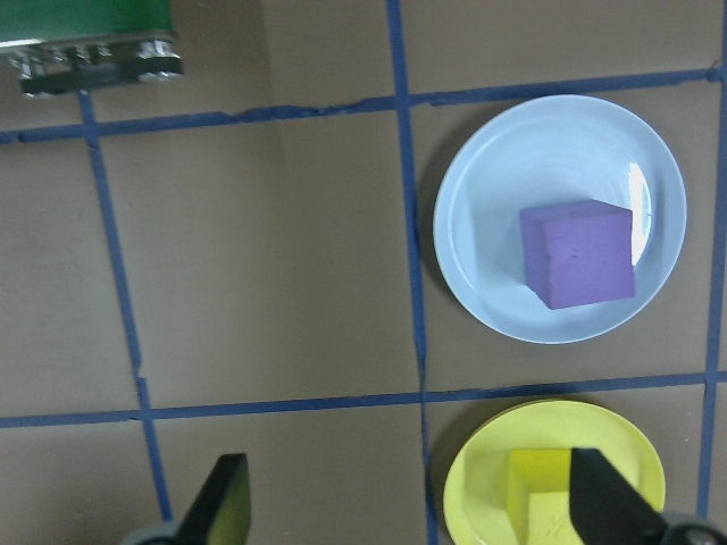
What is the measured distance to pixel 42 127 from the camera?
0.413 metres

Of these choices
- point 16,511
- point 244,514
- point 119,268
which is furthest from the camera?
point 16,511

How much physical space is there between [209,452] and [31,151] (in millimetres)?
294

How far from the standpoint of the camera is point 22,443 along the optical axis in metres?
0.478

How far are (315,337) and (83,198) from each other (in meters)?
0.220

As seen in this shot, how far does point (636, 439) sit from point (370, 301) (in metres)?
0.258

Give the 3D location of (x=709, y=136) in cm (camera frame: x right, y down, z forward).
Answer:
(26.2, -10.4, 40.2)

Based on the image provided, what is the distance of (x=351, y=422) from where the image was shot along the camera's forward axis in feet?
1.520

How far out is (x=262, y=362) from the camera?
1.490ft

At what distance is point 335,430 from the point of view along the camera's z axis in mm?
465

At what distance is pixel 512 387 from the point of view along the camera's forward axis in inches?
17.84

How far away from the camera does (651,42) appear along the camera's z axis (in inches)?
15.28

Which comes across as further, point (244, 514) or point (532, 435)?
point (532, 435)

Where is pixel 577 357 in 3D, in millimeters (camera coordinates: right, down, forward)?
(178, 73, 446)

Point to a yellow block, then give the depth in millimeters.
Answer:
(549, 491), 414 millimeters

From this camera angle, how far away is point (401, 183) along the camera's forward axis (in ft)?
1.364

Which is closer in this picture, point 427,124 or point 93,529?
point 427,124

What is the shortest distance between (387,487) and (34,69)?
430mm
